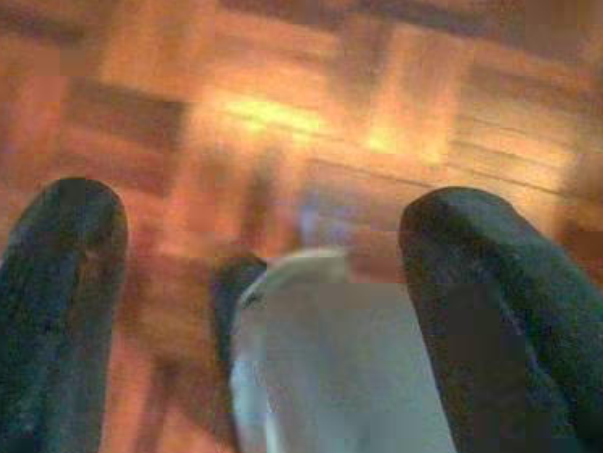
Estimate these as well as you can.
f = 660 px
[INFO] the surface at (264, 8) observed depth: 23.4 inches
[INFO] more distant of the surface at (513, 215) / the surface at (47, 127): The surface at (47, 127)
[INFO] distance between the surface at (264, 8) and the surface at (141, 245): 9.7 inches
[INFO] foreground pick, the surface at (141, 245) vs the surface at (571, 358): The surface at (571, 358)
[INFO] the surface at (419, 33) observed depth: 24.1 inches
